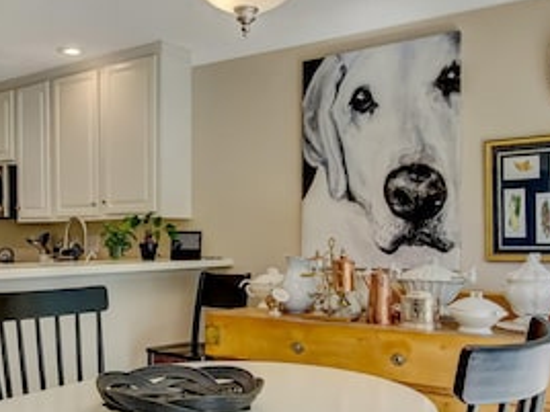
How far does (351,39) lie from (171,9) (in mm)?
960

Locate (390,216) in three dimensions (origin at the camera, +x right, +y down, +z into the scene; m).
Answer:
(0.57, 0.06, 3.34)

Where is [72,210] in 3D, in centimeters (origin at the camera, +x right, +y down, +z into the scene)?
(-136, 3, 426)

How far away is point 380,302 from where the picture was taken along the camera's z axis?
277 cm

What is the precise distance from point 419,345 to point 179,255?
1868 mm

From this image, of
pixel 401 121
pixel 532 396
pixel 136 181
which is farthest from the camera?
pixel 136 181

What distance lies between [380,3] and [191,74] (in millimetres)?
1352

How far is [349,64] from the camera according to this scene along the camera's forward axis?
11.5 feet

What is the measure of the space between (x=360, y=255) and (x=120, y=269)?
1.23 m

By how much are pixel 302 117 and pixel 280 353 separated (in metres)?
1.40

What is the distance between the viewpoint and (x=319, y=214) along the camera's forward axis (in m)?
3.56

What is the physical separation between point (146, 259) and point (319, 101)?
1.43 metres

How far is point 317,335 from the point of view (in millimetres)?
2761

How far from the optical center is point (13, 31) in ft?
11.6

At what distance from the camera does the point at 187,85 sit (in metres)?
4.05

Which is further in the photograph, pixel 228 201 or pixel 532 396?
pixel 228 201

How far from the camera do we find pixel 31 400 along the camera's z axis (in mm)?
1637

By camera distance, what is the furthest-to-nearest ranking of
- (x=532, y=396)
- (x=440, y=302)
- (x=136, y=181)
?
1. (x=136, y=181)
2. (x=440, y=302)
3. (x=532, y=396)

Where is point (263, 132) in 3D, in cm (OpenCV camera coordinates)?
(-8, -42, 381)

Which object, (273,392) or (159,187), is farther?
(159,187)

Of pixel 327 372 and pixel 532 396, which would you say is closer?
pixel 532 396

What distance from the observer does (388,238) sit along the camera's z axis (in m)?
3.35

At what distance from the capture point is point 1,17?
3.28 m
